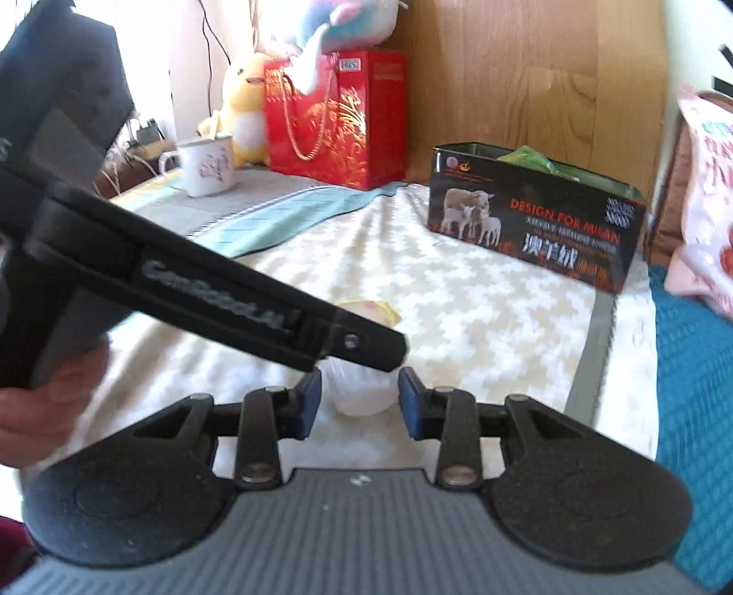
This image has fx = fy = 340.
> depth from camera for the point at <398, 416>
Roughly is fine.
Estimated at 16 cm.
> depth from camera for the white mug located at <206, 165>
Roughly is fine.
Estimated at 43 cm.
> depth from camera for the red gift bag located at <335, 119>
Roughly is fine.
Estimated at 42 cm.
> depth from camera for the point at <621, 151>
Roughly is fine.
Estimated at 29 cm.
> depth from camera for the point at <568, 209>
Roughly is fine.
Estimated at 23 cm.
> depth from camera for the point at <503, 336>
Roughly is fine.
Estimated at 20 cm.
